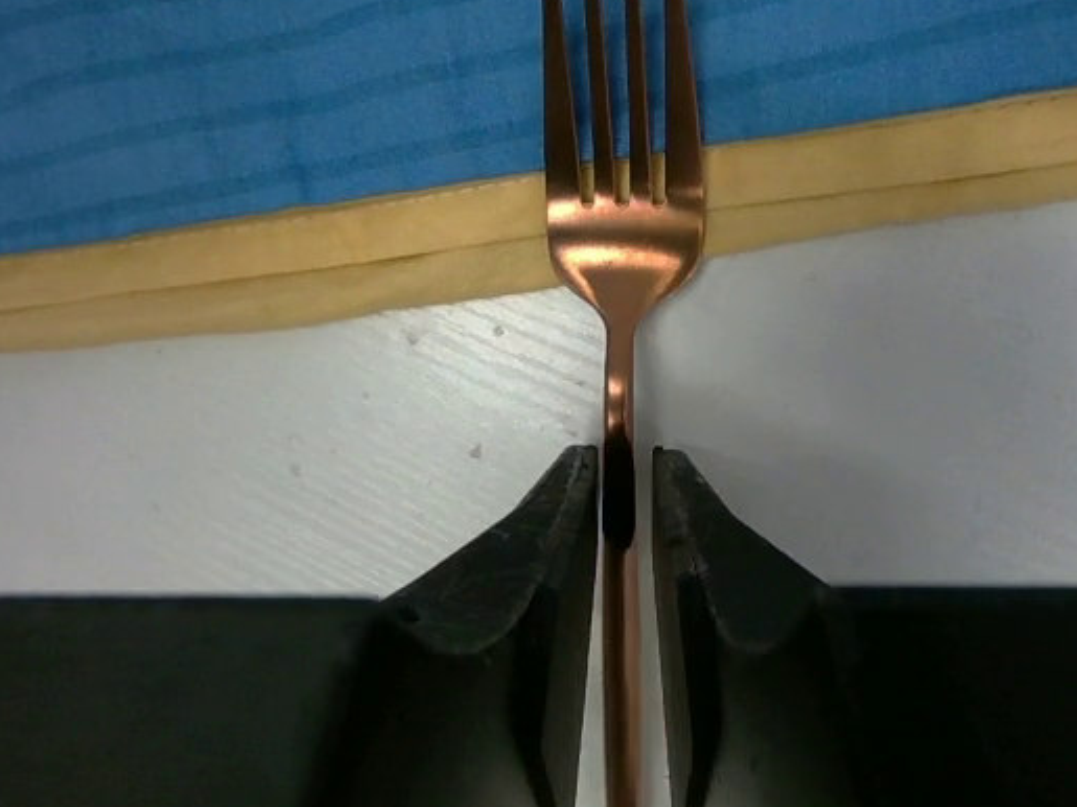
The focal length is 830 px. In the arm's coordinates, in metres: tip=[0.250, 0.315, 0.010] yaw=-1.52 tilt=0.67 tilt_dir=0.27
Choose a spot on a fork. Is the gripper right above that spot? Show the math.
Fork: at (626, 239)
Where the gripper would land: (622, 465)
Error right in the picture ≈ 0.002 m
Error up in the picture ≈ 0.041 m
Picture right, in the arm's axes = (cos(yaw), sin(yaw)) = (cos(-1.52), sin(-1.52)) = (0.051, -0.999)
Picture up, in the arm's axes = (-sin(yaw), cos(yaw)) = (0.999, 0.051)
Move = error right · picture right + error up · picture up = 0.002 · (0.051, -0.999) + 0.041 · (0.999, 0.051) = (0.041, 0.000) m
Target = tip + move = (0.250, 0.315) + (0.041, 0.000) = (0.291, 0.315) m
Length of the move = √(0.041² + 0.000²) = 0.041 m
Lined up (within 0.02 m)? 0.041 ≥ 0.02, so no
